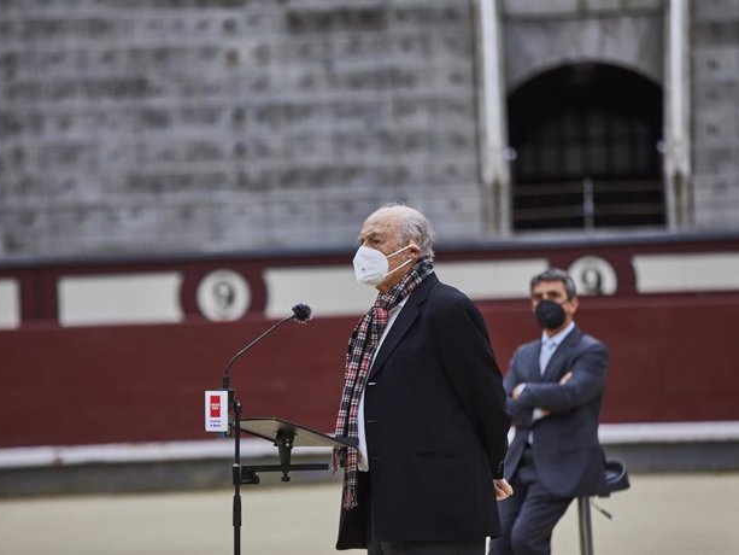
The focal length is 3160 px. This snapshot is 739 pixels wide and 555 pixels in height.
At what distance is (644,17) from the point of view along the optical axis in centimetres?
3124

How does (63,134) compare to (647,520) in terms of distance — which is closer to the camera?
(647,520)

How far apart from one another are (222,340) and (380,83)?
6699 mm

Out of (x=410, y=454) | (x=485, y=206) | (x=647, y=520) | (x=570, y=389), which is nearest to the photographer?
(x=410, y=454)

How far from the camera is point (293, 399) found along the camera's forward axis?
77.1ft

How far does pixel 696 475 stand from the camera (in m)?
22.7

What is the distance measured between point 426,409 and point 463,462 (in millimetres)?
186

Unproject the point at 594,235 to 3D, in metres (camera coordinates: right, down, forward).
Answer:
(1.86, -0.34, 26.04)

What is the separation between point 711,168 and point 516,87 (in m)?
4.07

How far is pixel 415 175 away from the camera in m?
29.4

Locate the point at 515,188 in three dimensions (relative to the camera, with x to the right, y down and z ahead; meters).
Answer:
(1.65, -1.00, 35.72)

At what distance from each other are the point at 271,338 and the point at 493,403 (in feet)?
47.7

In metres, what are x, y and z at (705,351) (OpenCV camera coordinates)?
(2.52, 0.55, 23.65)

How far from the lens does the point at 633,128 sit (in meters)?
37.9

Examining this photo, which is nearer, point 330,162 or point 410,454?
point 410,454

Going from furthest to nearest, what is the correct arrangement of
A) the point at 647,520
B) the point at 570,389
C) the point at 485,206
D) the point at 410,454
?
the point at 485,206, the point at 647,520, the point at 570,389, the point at 410,454

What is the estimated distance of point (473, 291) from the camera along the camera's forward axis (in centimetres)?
2582

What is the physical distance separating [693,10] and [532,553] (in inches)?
749

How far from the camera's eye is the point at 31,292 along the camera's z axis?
26.3 metres

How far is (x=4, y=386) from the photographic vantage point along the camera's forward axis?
2374 cm

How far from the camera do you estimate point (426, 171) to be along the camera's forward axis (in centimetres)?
2942

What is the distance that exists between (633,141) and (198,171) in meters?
9.59
